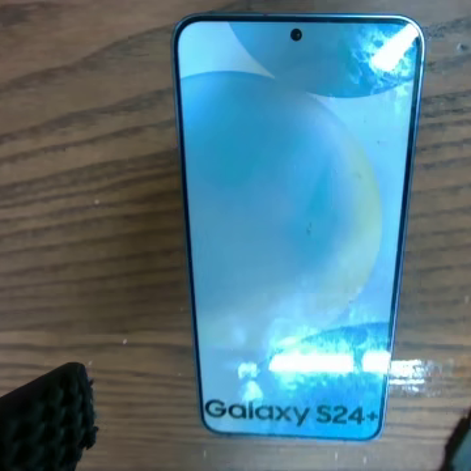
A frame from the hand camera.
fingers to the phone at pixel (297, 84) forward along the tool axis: 2.6 in.
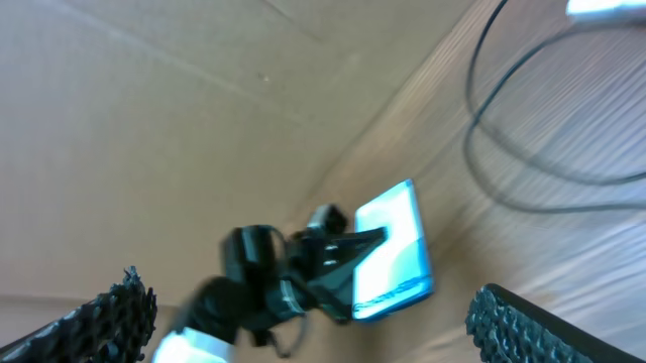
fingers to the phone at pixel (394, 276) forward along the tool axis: 6.0 in.
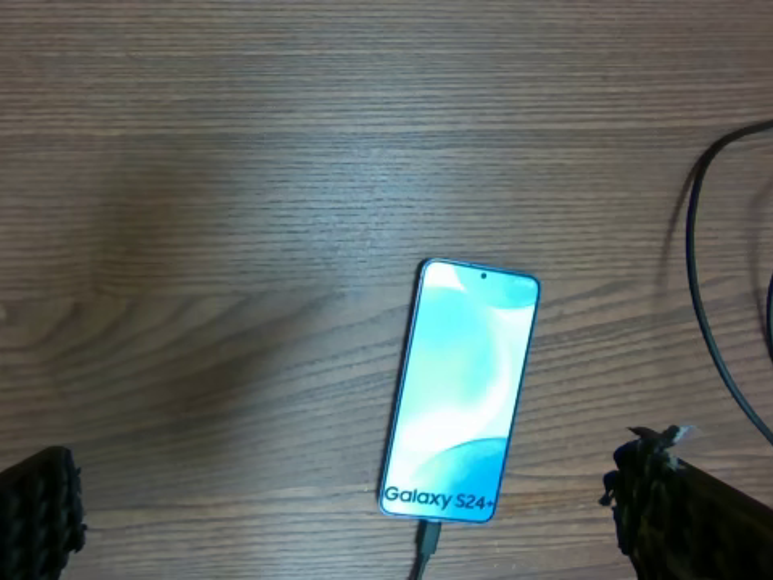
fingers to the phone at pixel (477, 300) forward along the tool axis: 8.1 in.
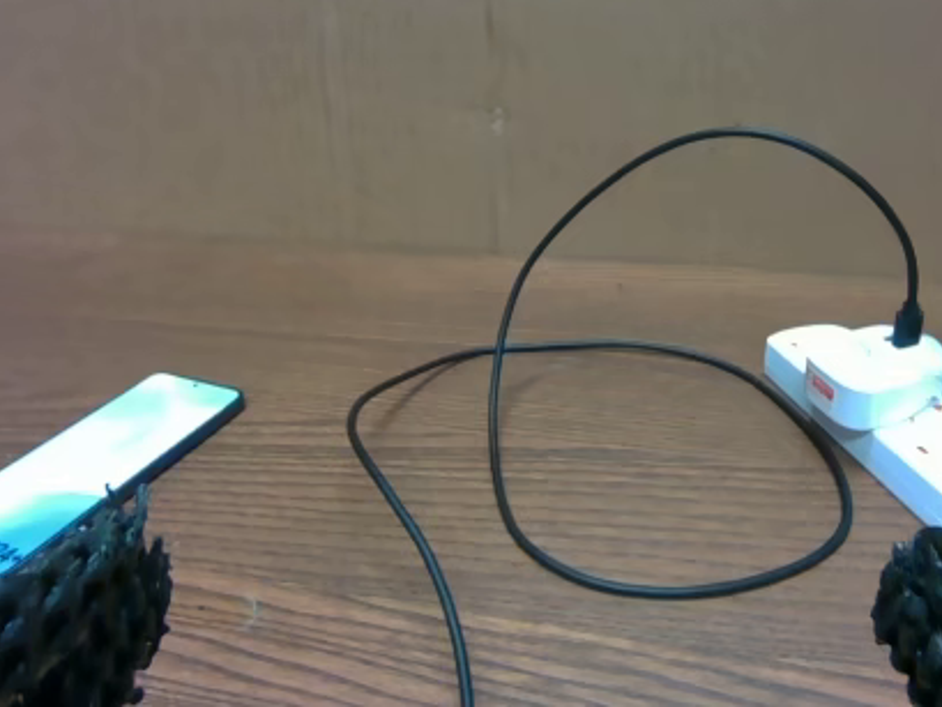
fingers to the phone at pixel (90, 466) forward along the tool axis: 9.6 in.
